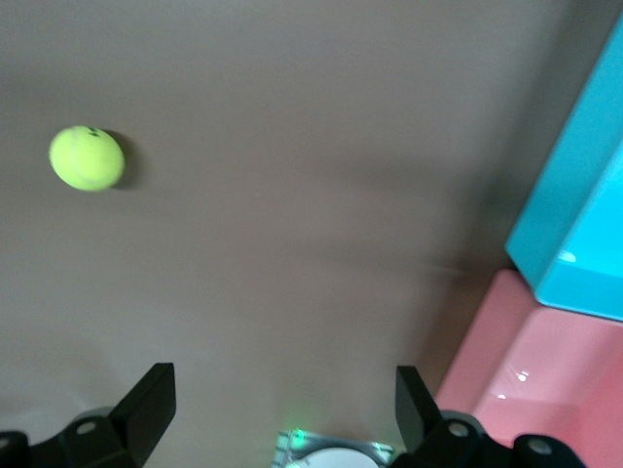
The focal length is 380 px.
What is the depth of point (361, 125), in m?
0.41
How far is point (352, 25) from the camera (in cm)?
36.8
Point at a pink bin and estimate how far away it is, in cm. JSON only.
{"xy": [537, 370], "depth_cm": 54.7}
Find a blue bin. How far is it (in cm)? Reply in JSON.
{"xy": [566, 241], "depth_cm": 36.0}
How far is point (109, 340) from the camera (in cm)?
53.3
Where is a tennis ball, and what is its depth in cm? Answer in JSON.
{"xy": [85, 155], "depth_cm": 36.8}
